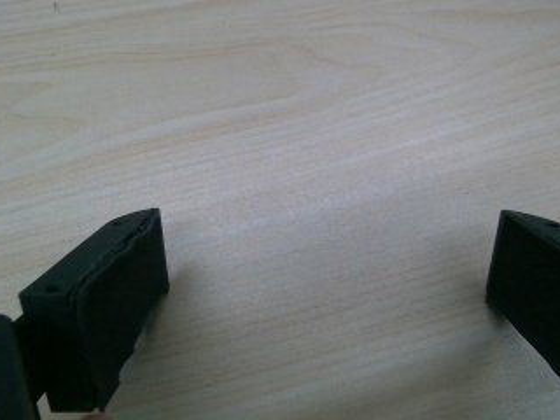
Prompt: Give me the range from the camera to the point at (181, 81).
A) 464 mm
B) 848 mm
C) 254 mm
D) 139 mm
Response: D

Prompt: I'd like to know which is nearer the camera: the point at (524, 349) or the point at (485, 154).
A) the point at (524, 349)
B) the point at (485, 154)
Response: A

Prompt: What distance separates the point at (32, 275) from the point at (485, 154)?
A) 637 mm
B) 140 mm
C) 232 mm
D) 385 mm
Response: B

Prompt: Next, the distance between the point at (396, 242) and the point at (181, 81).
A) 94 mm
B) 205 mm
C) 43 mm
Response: A

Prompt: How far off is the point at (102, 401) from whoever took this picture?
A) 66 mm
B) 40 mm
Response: A

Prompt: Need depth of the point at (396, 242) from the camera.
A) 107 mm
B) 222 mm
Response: A

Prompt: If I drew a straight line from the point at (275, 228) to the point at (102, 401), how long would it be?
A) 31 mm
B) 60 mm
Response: B

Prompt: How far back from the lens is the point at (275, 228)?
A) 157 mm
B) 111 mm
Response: B

